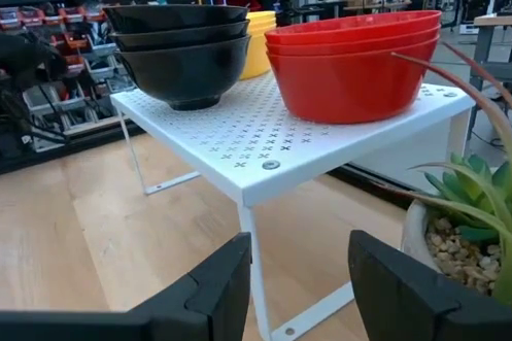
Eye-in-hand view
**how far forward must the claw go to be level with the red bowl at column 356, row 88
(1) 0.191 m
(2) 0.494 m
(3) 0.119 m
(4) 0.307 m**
(3)

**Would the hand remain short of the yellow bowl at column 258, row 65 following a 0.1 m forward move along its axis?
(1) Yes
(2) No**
(1)

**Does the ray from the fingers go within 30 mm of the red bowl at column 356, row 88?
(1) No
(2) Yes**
(1)

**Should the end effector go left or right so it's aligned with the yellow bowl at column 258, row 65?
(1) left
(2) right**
(1)

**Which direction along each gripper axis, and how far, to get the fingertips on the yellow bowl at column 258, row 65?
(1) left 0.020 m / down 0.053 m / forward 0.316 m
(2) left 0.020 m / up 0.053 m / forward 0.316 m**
(2)

